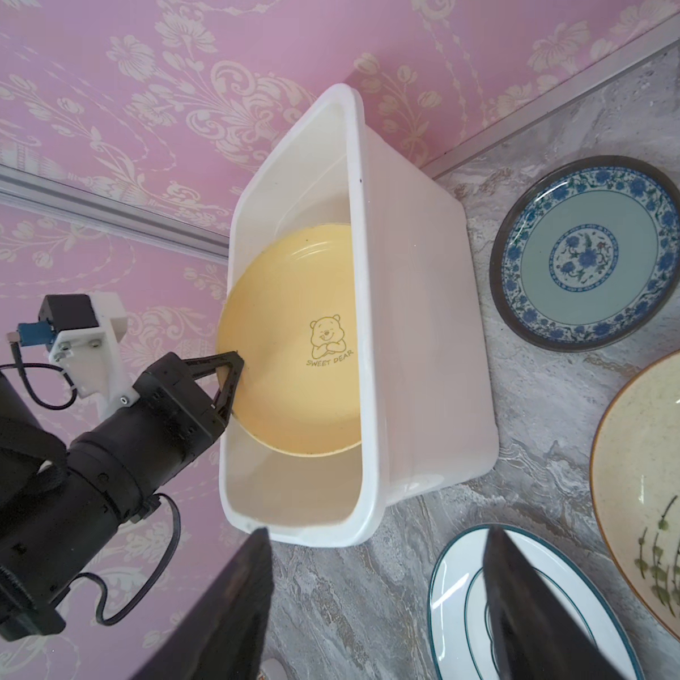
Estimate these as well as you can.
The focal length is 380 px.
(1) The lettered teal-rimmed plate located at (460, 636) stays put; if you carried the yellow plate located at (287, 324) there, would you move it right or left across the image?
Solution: right
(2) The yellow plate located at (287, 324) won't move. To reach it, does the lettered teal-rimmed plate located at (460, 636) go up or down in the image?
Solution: up
